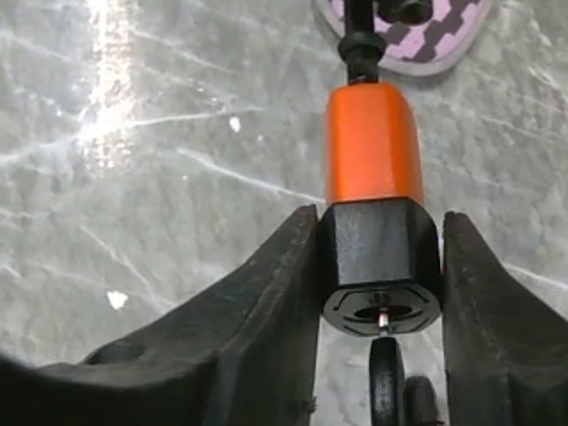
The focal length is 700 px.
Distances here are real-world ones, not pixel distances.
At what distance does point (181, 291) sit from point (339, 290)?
10.26 inches

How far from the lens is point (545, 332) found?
0.081 metres

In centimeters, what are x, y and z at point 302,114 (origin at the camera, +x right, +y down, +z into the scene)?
(1.0, -5.3, 38.0)

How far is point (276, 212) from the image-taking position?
1.236 ft

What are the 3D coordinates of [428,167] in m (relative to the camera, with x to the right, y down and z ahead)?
(0.079, -0.024, 0.376)

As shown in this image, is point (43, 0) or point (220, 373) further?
point (43, 0)

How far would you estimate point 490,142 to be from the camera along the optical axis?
377 mm

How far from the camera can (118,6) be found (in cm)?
38.7

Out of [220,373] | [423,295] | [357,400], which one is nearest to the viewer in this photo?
[220,373]

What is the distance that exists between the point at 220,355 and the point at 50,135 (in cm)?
32.9

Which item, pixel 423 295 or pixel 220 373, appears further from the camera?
pixel 423 295

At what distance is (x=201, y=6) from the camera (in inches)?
15.20

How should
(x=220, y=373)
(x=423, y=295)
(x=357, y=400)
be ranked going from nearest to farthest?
(x=220, y=373), (x=423, y=295), (x=357, y=400)

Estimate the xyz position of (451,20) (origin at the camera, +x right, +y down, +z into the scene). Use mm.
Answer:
(89, -103, 360)

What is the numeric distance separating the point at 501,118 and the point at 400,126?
0.875 ft

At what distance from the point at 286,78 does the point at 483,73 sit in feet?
0.364

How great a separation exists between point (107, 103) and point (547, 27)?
24.9 centimetres

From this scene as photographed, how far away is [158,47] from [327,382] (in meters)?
0.198

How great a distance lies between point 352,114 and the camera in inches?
5.29

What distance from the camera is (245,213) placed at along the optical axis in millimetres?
377

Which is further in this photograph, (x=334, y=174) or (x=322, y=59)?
(x=322, y=59)

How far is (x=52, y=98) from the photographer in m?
0.384

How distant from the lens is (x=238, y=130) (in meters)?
0.380
